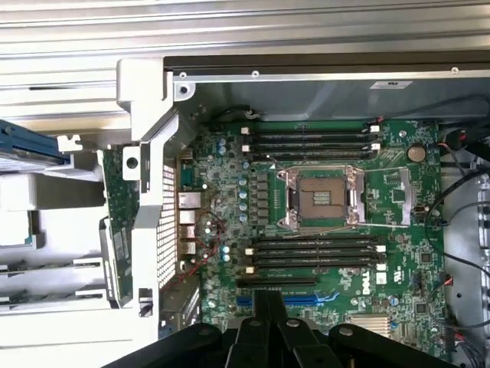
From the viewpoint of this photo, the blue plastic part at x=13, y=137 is 26 cm away.
